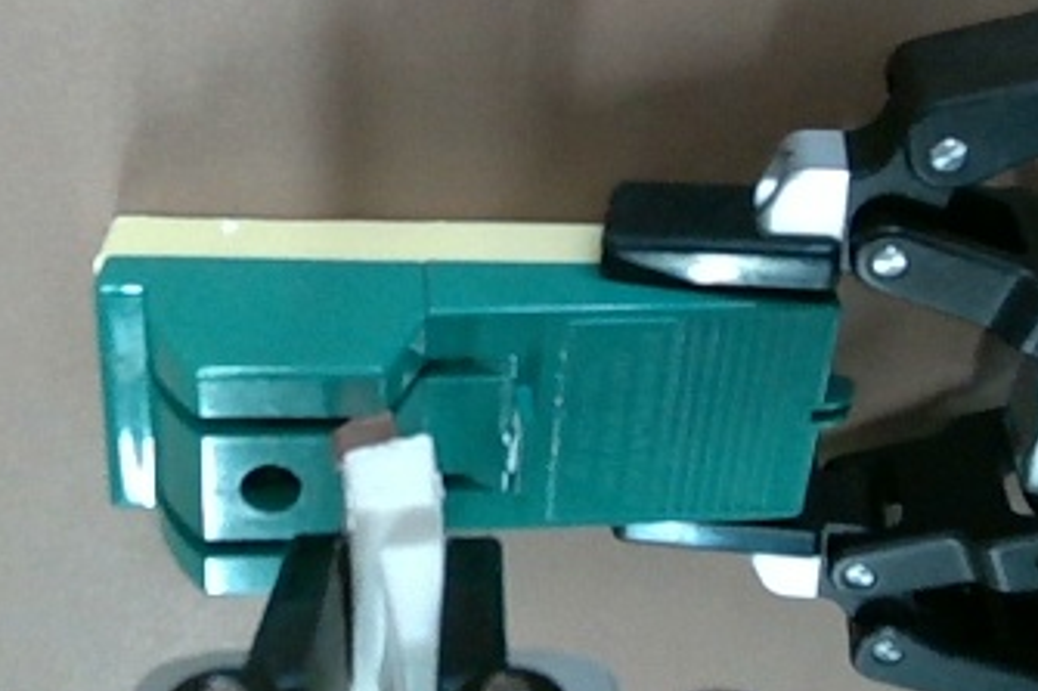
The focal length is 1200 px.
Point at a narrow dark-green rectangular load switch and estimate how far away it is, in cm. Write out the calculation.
Location: (584, 398)
Edges: (106, 404), (847, 404)
Size in the image = 847 − 106 = 741 px
Physical size ≈ 12.1 cm
Depth = focal length × physical size / size in the image = 1200 × 12.1 / 741 = 19.6 cm
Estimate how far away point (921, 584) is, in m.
0.204
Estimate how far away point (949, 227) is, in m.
0.180
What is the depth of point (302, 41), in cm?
19.7
